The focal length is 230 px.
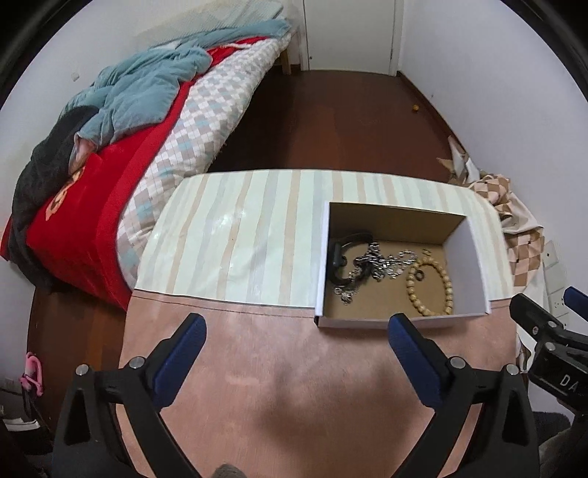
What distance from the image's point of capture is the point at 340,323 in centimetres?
19.6

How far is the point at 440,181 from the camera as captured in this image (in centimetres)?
91.5

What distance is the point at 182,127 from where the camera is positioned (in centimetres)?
43.4

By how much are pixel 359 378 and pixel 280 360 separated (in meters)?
0.090

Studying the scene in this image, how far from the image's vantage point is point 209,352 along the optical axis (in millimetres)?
234

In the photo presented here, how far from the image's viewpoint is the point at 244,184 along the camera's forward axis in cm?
34.9

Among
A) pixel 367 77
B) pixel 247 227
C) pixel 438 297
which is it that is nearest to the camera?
pixel 438 297

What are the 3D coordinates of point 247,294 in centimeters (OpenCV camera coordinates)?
(-5.8, 5.5, 26.5)

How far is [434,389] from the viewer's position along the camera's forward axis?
0.059m

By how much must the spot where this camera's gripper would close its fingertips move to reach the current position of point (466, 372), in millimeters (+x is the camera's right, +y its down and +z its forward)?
(62, 10, -75)

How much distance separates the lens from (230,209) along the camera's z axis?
1.074 ft

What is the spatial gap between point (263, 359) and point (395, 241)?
0.728 ft

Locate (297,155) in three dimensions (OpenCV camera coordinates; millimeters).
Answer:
(5, -452, 1022)

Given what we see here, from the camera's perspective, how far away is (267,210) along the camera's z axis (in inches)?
12.59

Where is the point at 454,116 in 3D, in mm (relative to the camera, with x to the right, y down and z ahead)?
(962, -811, 934)

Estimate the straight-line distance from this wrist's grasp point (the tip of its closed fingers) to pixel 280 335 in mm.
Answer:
128

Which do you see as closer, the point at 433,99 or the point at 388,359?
the point at 388,359

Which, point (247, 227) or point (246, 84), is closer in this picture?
point (247, 227)

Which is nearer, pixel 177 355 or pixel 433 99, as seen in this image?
pixel 177 355

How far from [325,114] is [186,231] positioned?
1.249 meters

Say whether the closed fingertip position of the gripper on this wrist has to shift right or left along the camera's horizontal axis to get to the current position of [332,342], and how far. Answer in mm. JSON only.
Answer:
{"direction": "right", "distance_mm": 41}

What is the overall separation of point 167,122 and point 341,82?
65.18 inches

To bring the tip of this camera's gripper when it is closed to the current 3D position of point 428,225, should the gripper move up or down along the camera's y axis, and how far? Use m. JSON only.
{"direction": "up", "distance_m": 0.064}

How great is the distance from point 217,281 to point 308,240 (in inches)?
5.11

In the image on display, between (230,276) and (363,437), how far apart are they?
25.5 centimetres

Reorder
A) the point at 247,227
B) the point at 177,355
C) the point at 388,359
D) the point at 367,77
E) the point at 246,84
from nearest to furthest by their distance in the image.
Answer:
the point at 177,355, the point at 388,359, the point at 247,227, the point at 246,84, the point at 367,77

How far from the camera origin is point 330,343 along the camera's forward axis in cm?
23.2
